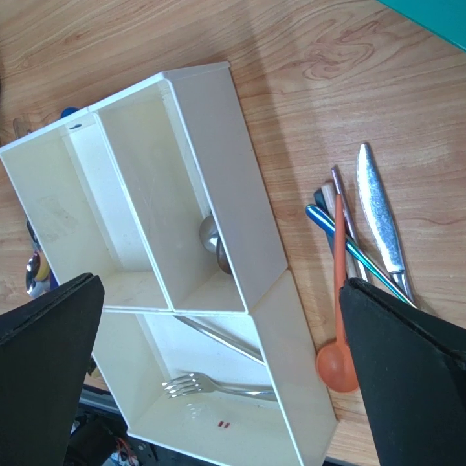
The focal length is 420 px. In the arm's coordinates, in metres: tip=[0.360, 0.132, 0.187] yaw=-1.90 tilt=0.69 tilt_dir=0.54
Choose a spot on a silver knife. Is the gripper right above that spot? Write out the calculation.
Silver knife: at (371, 189)
Where the gripper would land: (358, 161)
Error right in the image ≈ 0.011 m
Error up in the image ≈ -0.019 m
Image right, in the arm's axes = (cos(yaw), sin(yaw)) = (cos(-1.90), sin(-1.90)) = (-0.323, -0.946)
Image up, in the arm's axes = (-sin(yaw), cos(yaw)) = (0.946, -0.323)
Move = error right × image right + error up × image up = 0.011 × (-0.323, -0.946) + (-0.019) × (0.946, -0.323) = (-0.022, -0.004) m
New position = tip + move = (0.360, 0.132) + (-0.022, -0.004) = (0.338, 0.128) m
Length of the move = √((-0.022)² + (-0.004)²) = 0.022 m
Lined up (within 0.02 m)? 0.022 ≥ 0.02, so no
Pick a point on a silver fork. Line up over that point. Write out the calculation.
Silver fork: at (195, 382)
Where the gripper would land: (358, 161)
Error right in the image ≈ -0.146 m
Error up in the image ≈ -0.279 m
Image right, in the arm's axes = (cos(yaw), sin(yaw)) = (cos(-1.90), sin(-1.90)) = (-0.323, -0.946)
Image up, in the arm's axes = (-sin(yaw), cos(yaw)) = (0.946, -0.323)
Move = error right × image right + error up × image up = -0.146 × (-0.323, -0.946) + (-0.279) × (0.946, -0.323) = (-0.217, 0.228) m
New position = tip + move = (0.360, 0.132) + (-0.217, 0.228) = (0.143, 0.360) m
Length of the move = √((-0.217)² + 0.228²) = 0.315 m
Lined up to begin with (within 0.02 m)? 0.315 ≥ 0.02, so no
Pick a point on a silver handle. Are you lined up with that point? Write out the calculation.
Silver handle: at (218, 337)
Where the gripper would land: (358, 161)
Error right in the image ≈ -0.113 m
Error up in the image ≈ -0.198 m
Image right, in the arm's axes = (cos(yaw), sin(yaw)) = (cos(-1.90), sin(-1.90)) = (-0.323, -0.946)
Image up, in the arm's axes = (-sin(yaw), cos(yaw)) = (0.946, -0.323)
Move = error right × image right + error up × image up = -0.113 × (-0.323, -0.946) + (-0.198) × (0.946, -0.323) = (-0.151, 0.171) m
New position = tip + move = (0.360, 0.132) + (-0.151, 0.171) = (0.209, 0.303) m
Length of the move = √((-0.151)² + 0.171²) = 0.228 m
Lined up (within 0.02 m)? 0.228 ≥ 0.02, so no
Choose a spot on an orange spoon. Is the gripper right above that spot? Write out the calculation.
Orange spoon: at (333, 361)
Where the gripper would land: (358, 161)
Error right in the image ≈ 0.003 m
Error up in the image ≈ -0.171 m
Image right, in the arm's axes = (cos(yaw), sin(yaw)) = (cos(-1.90), sin(-1.90)) = (-0.323, -0.946)
Image up, in the arm's axes = (-sin(yaw), cos(yaw)) = (0.946, -0.323)
Move = error right × image right + error up × image up = 0.003 × (-0.323, -0.946) + (-0.171) × (0.946, -0.323) = (-0.163, 0.052) m
New position = tip + move = (0.360, 0.132) + (-0.163, 0.052) = (0.197, 0.184) m
Length of the move = √((-0.163)² + 0.052²) = 0.171 m
Lined up (within 0.02 m)? 0.171 ≥ 0.02, so no
